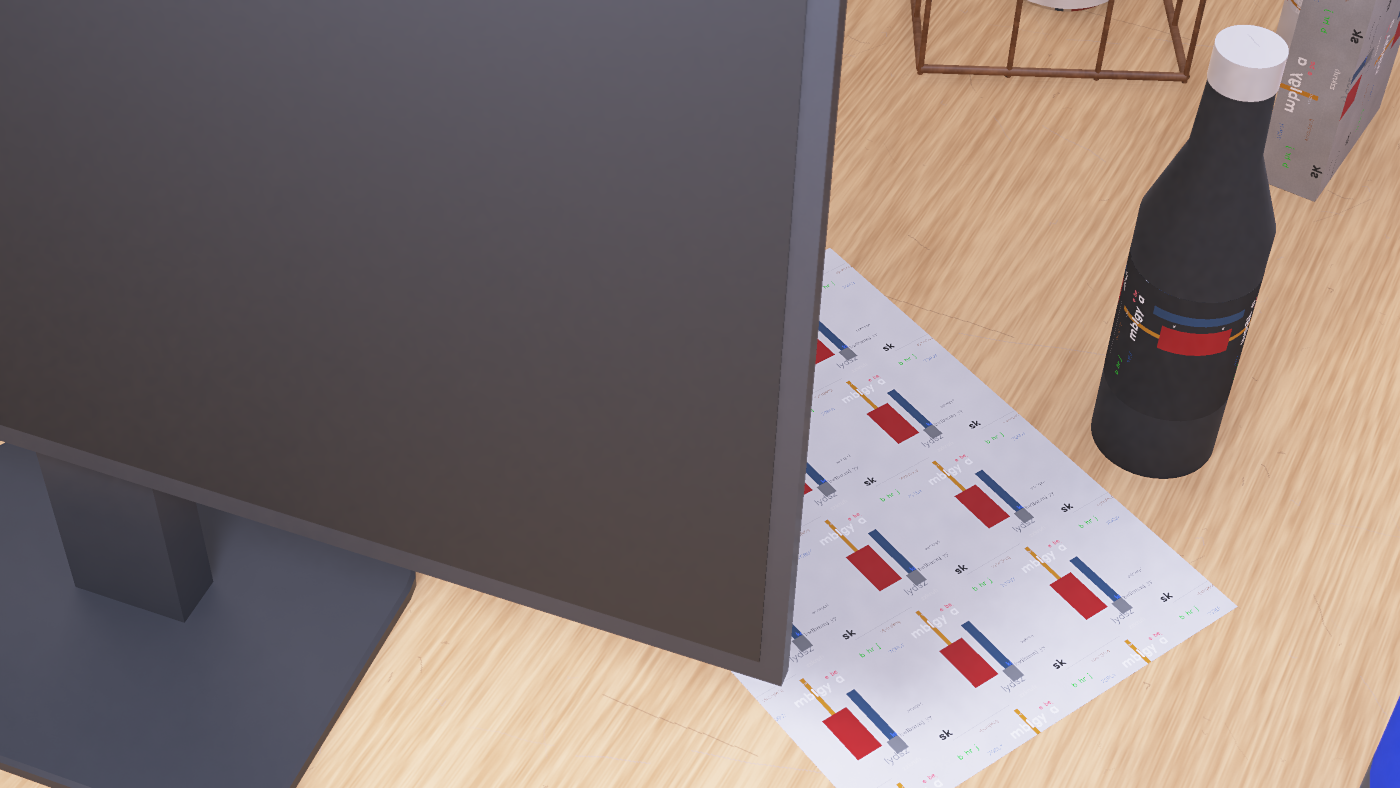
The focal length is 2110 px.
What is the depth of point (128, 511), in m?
0.88
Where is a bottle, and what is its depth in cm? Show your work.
Location: (1194, 272)
Endpoints: (1134, 232), (1264, 269)
Size in the image = √((1264 - 1134)² + (269 - 232)²) = 135 px
Real size ≈ 5.8 cm
Depth = focal length × real size / size in the image = 2110 × 5.8 / 135 = 90.7 cm
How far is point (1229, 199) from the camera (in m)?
0.90
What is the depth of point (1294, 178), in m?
1.15
